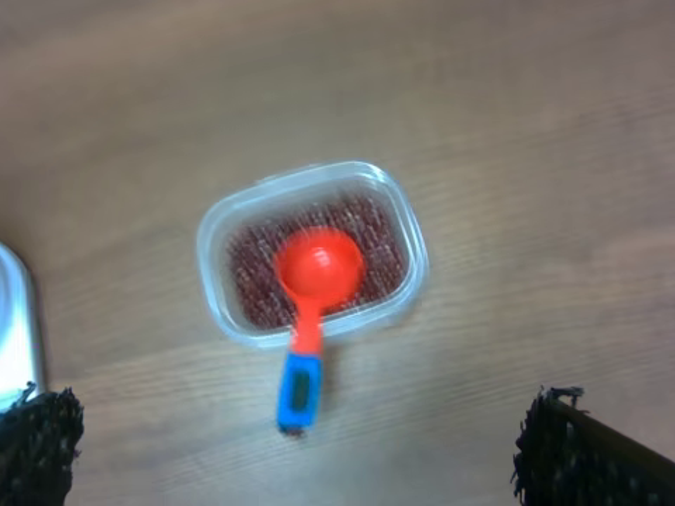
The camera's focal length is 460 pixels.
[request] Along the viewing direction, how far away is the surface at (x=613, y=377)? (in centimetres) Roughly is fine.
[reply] 37 centimetres
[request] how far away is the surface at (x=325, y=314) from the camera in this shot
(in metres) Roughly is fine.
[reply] 0.34 metres
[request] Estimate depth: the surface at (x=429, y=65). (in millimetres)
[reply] 438 millimetres
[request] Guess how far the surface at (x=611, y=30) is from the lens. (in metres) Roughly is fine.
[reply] 0.44 metres
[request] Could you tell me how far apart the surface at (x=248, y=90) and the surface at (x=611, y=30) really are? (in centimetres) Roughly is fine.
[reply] 34 centimetres
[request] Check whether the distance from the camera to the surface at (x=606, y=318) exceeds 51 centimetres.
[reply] nope
